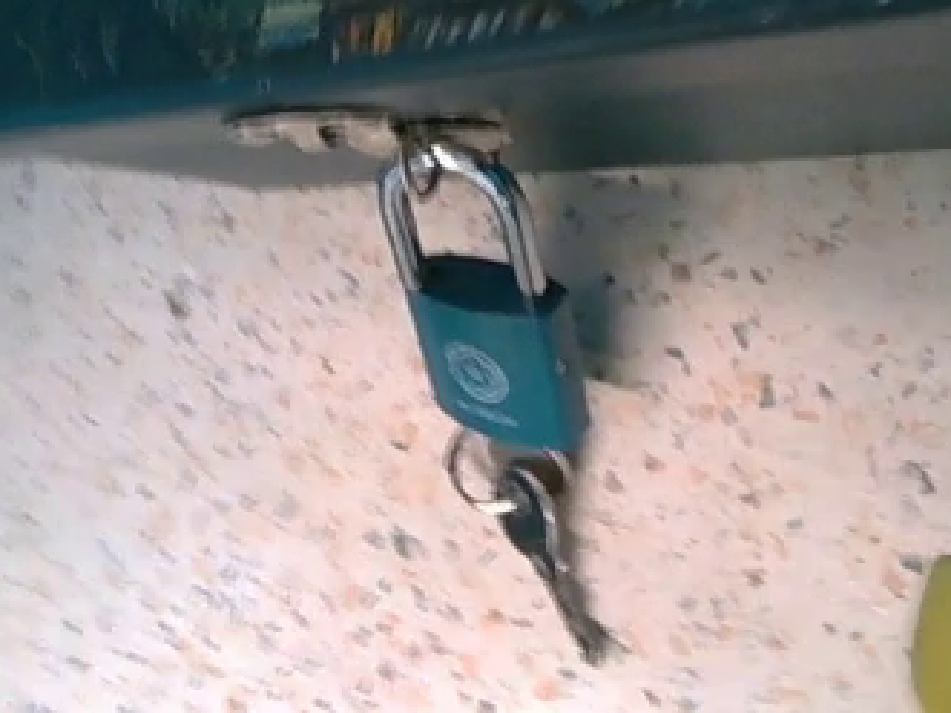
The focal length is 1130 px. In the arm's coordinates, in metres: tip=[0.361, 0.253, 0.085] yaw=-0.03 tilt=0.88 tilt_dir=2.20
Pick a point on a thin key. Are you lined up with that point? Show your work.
Thin key: pixel (527, 527)
Where the gripper would land if it went straight down: (768, 535)
Offset right in the picture ≈ -0.036 m
Offset up in the picture ≈ 0.000 m
Picture right, in the arm's axes = (cos(yaw), sin(yaw)) = (cos(-0.03), sin(-0.03)) = (1.000, -0.030)
Picture up, in the arm's axes = (-sin(yaw), cos(yaw)) = (0.030, 1.000)
Move = offset right × picture right + offset up × picture up = -0.036 × (1.000, -0.030) + 0.000 × (0.030, 1.000) = (-0.036, 0.001) m
Goal = tip + move = (0.361, 0.253) + (-0.036, 0.001) = (0.325, 0.254) m
Distance to move = √((-0.036)² + 0.001²) = 0.036 m
Lined up (within 0.02 m)? 0.036 ≥ 0.02, so no
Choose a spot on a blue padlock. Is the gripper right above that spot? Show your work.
Blue padlock: pixel (495, 329)
Where the gripper would land if it went straight down: (768, 535)
Offset right in the picture ≈ -0.024 m
Offset up in the picture ≈ 0.027 m
Picture right, in the arm's axes = (cos(yaw), sin(yaw)) = (cos(-0.03), sin(-0.03)) = (1.000, -0.030)
Picture up, in the arm's axes = (-sin(yaw), cos(yaw)) = (0.030, 1.000)
Move = offset right × picture right + offset up × picture up = -0.024 × (1.000, -0.030) + 0.027 × (0.030, 1.000) = (-0.023, 0.028) m
Goal = tip + move = (0.361, 0.253) + (-0.023, 0.028) = (0.338, 0.281) m
Distance to move = √((-0.023)² + 0.028²) = 0.036 m
Lined up (within 0.02 m)? 0.036 ≥ 0.02, so no
